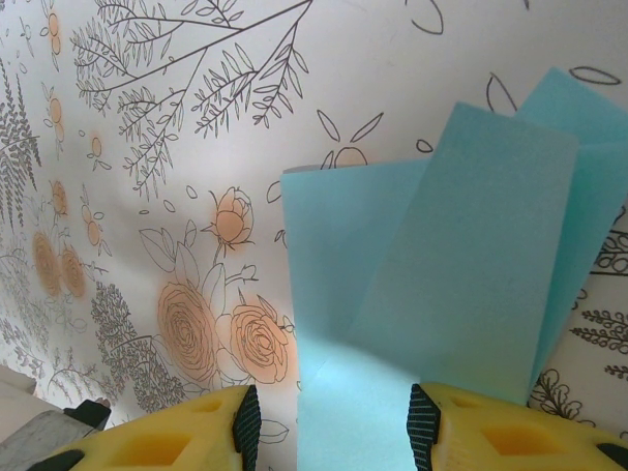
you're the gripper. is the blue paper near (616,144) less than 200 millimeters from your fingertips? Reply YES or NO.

YES

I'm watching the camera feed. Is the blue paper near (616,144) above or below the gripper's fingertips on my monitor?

above

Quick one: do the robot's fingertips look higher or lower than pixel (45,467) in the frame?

higher

